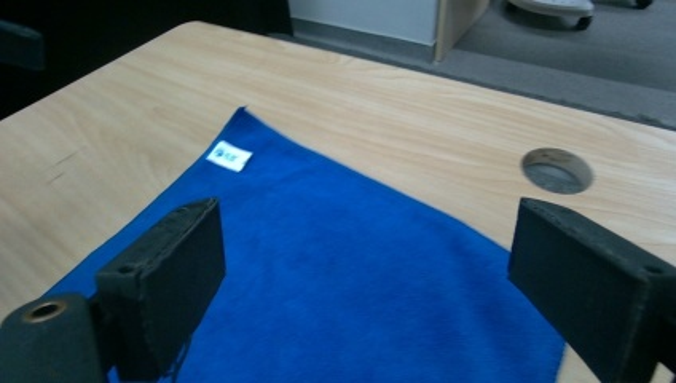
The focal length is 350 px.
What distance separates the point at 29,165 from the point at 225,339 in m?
0.300

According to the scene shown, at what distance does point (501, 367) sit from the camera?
7.07 inches

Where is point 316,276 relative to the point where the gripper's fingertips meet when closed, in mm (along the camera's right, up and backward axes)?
(-22, -50, -115)

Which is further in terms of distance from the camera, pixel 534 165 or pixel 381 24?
pixel 381 24

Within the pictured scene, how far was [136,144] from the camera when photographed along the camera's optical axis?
34.6 centimetres

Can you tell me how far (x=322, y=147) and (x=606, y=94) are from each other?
133.0cm

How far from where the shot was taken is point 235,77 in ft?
1.349

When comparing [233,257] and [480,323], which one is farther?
[233,257]

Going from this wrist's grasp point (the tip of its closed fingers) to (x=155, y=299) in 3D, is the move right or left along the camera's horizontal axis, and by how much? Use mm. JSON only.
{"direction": "left", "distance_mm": 42}

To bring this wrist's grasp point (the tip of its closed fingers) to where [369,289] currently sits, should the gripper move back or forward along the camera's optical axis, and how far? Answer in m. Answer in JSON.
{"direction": "forward", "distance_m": 0.105}

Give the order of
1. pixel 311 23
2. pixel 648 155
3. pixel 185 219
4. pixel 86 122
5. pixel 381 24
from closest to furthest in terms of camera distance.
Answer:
pixel 185 219 → pixel 648 155 → pixel 86 122 → pixel 381 24 → pixel 311 23

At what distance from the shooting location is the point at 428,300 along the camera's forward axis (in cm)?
20.8

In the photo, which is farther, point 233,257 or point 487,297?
point 233,257

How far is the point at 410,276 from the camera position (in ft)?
0.720

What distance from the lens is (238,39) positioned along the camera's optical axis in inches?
18.88

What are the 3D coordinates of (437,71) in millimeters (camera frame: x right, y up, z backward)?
(412, 492, -1417)

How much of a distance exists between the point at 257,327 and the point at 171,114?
27.0 cm

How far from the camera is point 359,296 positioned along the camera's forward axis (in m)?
0.215

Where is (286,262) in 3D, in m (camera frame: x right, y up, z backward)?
(-0.035, -0.049, -0.236)

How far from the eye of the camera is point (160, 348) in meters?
0.065

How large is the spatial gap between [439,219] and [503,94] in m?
0.168

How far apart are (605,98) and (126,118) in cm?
143.3

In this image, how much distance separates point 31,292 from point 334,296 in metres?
0.218

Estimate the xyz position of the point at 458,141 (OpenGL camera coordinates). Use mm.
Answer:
(104, 43, -298)

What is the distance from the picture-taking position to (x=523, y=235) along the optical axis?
0.299 ft

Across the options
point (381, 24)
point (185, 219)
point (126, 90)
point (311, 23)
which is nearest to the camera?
point (185, 219)

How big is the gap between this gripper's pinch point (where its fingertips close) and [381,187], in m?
0.160
